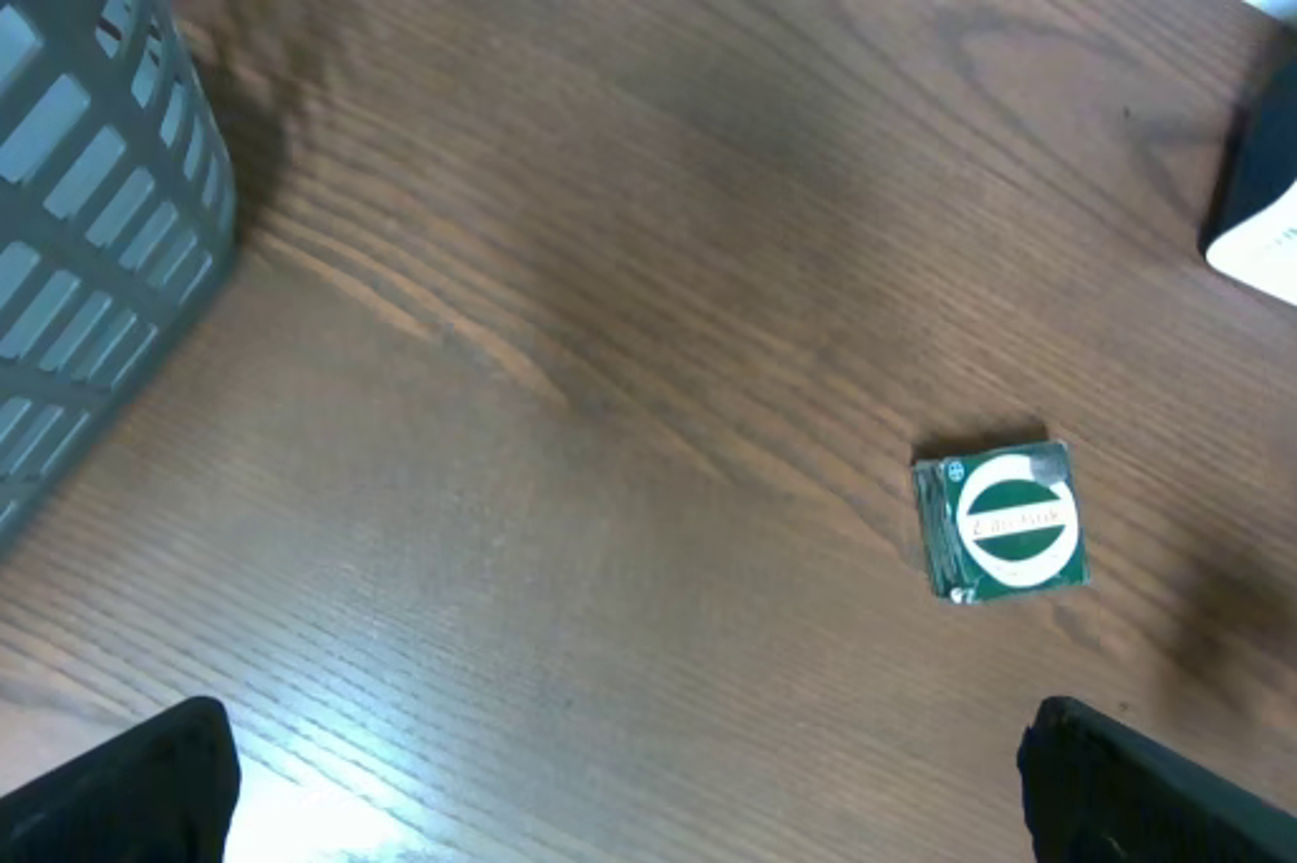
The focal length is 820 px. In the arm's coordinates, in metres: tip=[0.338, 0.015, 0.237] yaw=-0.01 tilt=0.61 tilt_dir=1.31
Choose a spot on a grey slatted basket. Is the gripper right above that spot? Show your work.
Grey slatted basket: at (23, 175)
Going straight down, the gripper lands at: (512, 618)
Gap right in the image ≈ -0.115 m
Gap up in the image ≈ 0.103 m
Image right, in the arm's axes = (cos(yaw), sin(yaw)) = (cos(-0.01), sin(-0.01)) = (1.000, -0.010)
Image up, in the arm's axes = (-sin(yaw), cos(yaw)) = (0.010, 1.000)
Move = gap right · image right + gap up · image up = -0.115 · (1.000, -0.010) + 0.103 · (0.010, 1.000) = (-0.114, 0.104) m
Goal = tip + move = (0.338, 0.015) + (-0.114, 0.104) = (0.224, 0.119) m
Distance to move = √((-0.114)² + 0.104²) = 0.154 m
Lined up (within 0.02 m)? 0.154 ≥ 0.02, so no
